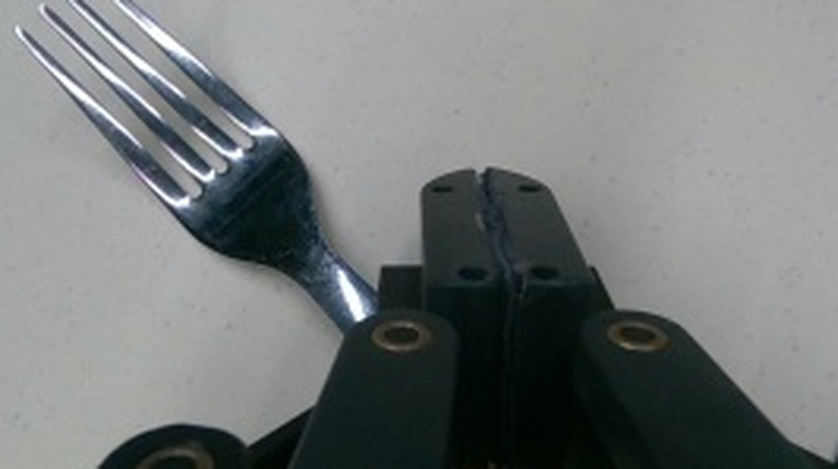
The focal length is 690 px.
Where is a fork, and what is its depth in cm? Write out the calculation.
Pixel: (247, 203)
Opposite edges: (164, 200), (253, 111)
Apparent size = sqrt((253 - 164)^2 + (200 - 111)^2) = 126 px
True size: about 2.4 cm
Depth = focal length * true size / apparent size = 690 * 2.4 / 126 = 13.1 cm
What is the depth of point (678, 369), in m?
0.070
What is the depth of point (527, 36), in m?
0.124
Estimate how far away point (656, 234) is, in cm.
10.8
